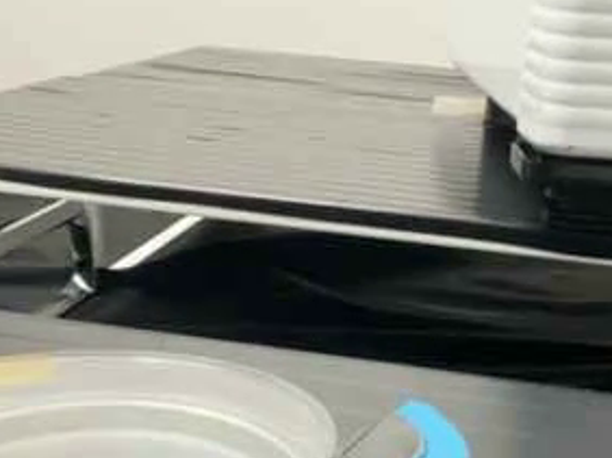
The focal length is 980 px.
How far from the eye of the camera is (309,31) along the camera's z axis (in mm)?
1174

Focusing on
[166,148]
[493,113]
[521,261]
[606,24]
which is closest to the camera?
[606,24]

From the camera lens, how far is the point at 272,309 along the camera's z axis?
0.833 meters

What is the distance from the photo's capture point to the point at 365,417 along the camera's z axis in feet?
0.768

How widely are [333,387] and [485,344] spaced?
54.9cm

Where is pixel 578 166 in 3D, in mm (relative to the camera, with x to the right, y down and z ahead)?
(101, -23, 361)

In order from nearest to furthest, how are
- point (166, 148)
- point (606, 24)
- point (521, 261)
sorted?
point (606, 24) → point (166, 148) → point (521, 261)

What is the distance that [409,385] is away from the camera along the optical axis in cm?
25.2

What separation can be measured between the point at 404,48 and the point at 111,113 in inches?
22.11

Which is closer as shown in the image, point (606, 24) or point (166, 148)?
point (606, 24)

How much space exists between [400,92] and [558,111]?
53.6 centimetres

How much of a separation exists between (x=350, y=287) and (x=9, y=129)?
0.383 m

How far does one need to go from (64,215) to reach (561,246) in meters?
0.499

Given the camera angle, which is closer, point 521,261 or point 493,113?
point 493,113

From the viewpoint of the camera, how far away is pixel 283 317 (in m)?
0.814

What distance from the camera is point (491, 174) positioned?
535 mm

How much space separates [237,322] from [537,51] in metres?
0.498

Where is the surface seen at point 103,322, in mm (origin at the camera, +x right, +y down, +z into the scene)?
(-164, 76, 801)

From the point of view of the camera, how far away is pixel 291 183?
0.481 metres

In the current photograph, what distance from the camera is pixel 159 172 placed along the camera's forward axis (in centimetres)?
48.9

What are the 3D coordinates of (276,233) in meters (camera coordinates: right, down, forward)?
(-0.030, 0.005, 1.010)

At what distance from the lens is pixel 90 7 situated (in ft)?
4.070
